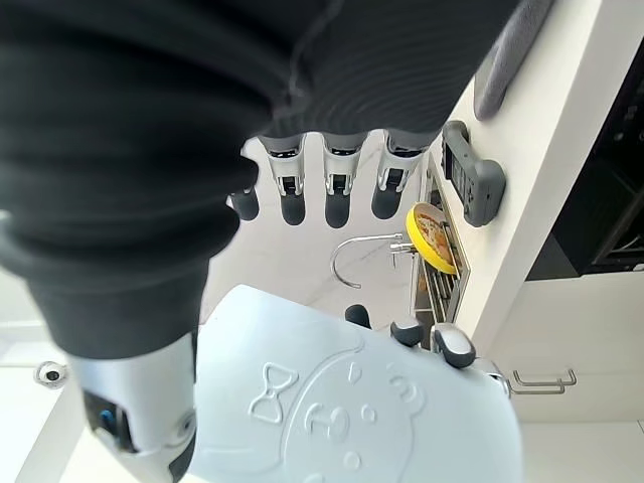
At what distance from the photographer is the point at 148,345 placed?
0.063 metres

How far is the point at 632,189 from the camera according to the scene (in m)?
0.336

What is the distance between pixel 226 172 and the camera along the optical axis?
0.061 metres

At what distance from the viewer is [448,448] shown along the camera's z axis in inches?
5.80

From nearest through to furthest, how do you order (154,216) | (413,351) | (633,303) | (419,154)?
(154,216) < (419,154) < (413,351) < (633,303)

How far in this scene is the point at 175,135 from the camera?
0.165 feet

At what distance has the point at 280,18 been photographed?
5.2cm

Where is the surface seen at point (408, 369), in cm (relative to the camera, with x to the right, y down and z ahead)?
(5.4, 5.9, 16.9)

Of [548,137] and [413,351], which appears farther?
[548,137]

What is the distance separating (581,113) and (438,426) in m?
0.272

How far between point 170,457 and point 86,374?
0.111 feet

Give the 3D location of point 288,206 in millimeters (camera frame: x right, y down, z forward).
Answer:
(-11, -31, 186)

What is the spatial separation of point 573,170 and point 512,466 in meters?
0.269

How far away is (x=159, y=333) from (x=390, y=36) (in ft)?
0.244

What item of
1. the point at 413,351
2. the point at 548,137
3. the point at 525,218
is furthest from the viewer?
the point at 525,218

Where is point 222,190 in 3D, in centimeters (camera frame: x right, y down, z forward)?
(-1.7, -1.4, 6.2)

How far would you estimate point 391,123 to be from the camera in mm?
89

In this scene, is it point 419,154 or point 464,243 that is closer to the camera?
point 419,154

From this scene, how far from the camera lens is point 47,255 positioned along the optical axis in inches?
1.93

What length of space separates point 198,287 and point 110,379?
25 mm

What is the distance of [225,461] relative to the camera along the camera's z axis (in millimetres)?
133

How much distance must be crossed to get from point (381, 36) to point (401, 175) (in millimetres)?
99
